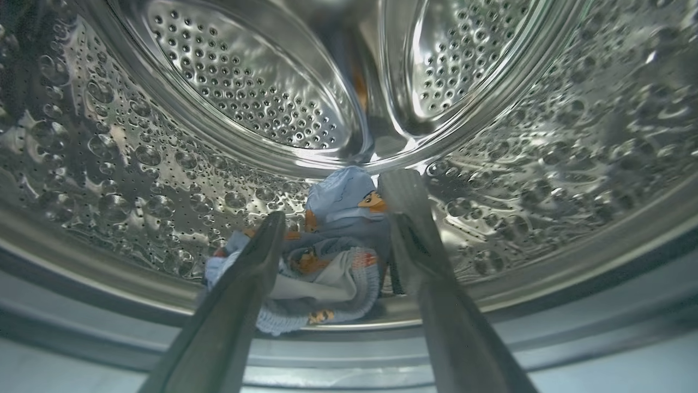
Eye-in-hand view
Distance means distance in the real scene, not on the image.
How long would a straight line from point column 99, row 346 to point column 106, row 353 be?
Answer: 0.5 centimetres
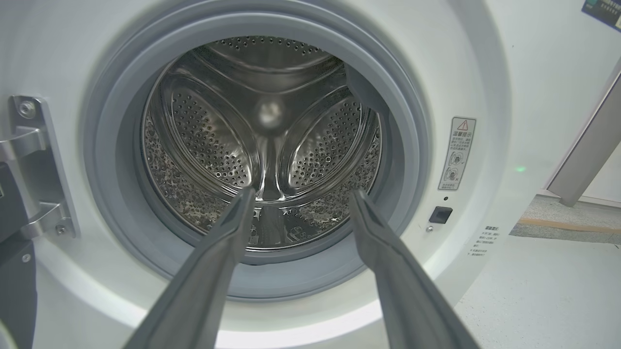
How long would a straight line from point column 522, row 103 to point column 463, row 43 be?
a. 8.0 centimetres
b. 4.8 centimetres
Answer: a
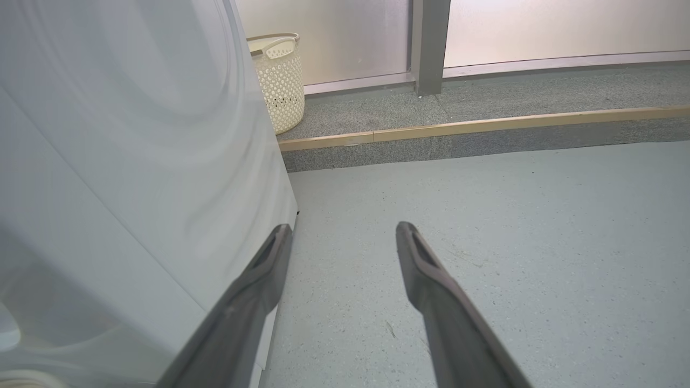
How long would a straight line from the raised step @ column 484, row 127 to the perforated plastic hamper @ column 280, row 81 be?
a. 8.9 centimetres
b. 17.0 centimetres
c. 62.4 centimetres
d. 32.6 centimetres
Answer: c
